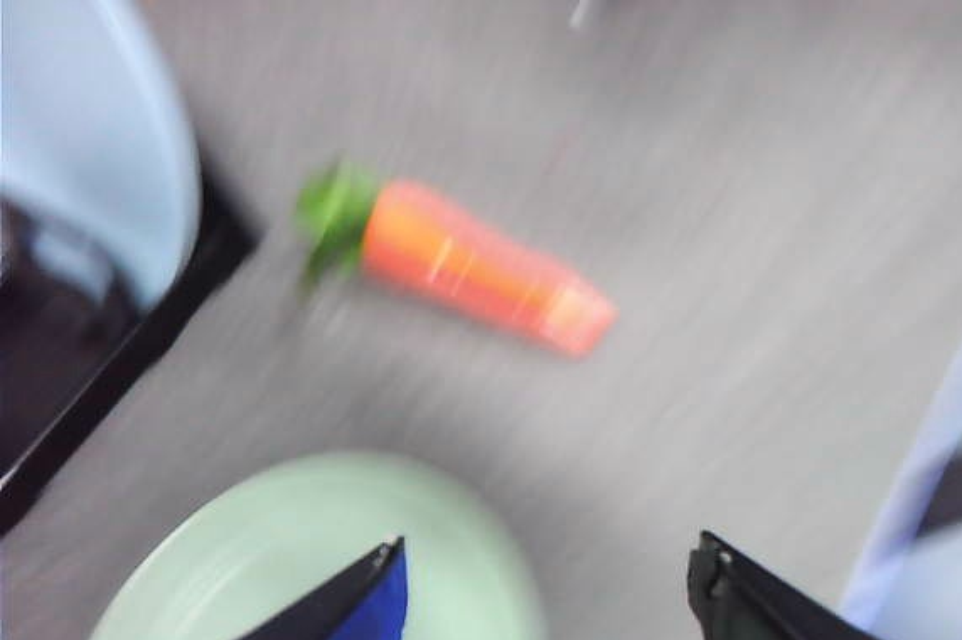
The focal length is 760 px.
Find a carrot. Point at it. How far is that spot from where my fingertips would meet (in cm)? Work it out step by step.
Where the fingertips would meet: pixel (551, 559), depth ≈ 13.3 cm
Carrot: pixel (413, 240), depth ≈ 42.2 cm
Ahead = object depth − fingertip depth = 42.2 − 13.3 = 28.9 cm
Right of the fingertips ≈ -7.6 cm
Down from the fingertips ≈ -11.8 cm
Distance = √(ahead² + right² + down²) = √(28.9² + (-7.6)² + (-11.8)²) = 32.1 cm
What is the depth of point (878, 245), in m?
0.42
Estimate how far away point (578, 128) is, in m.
0.48
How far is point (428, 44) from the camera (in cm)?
53.3
